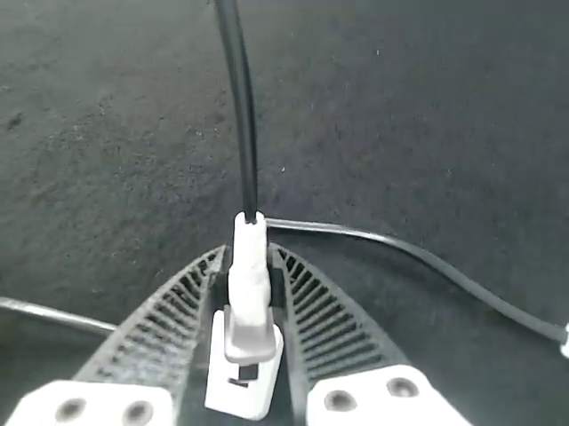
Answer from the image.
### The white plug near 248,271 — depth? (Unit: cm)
It's roughly 11.7 cm from the lens.

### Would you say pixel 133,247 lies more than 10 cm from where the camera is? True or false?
True.

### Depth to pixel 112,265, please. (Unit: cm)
It's roughly 17.6 cm from the lens.

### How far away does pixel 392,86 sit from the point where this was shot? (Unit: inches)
Depth: 8.6 in.

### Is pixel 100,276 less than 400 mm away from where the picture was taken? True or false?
True.

